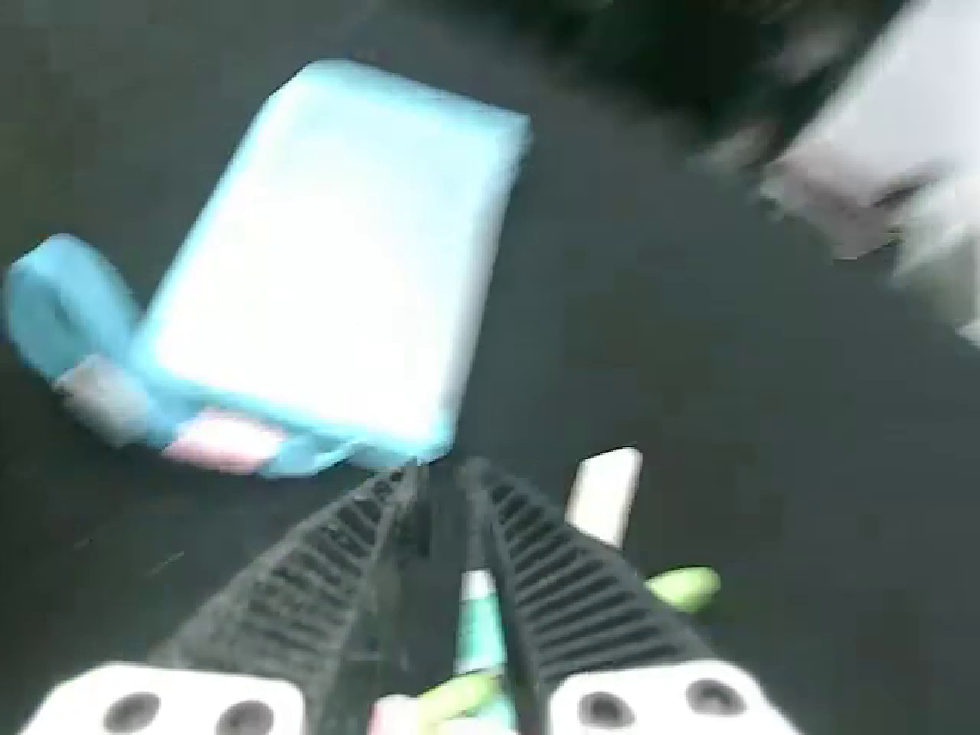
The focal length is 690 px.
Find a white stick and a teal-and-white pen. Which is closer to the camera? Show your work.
White stick: pixel (605, 489), depth: about 30.4 cm
Teal-and-white pen: pixel (476, 620), depth: about 26.4 cm
Depths: 26.4 < 30.4
Closer to the camera: teal-and-white pen
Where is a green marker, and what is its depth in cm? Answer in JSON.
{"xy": [680, 585], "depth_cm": 28.4}
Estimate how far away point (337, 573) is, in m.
0.095
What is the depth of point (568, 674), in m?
0.080
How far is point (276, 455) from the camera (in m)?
0.274
